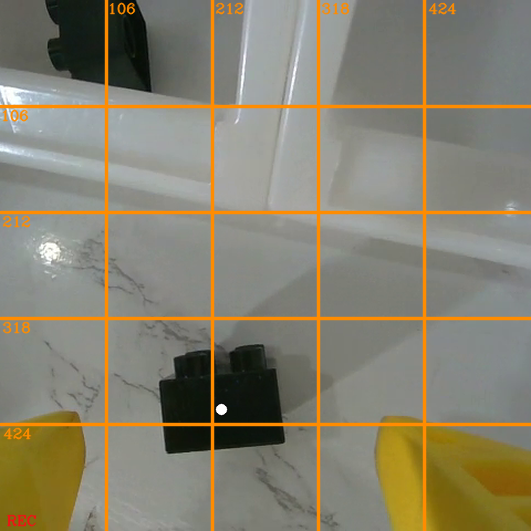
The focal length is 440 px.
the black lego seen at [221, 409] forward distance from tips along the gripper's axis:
1.8 centimetres
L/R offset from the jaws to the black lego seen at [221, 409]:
left 0.2 centimetres
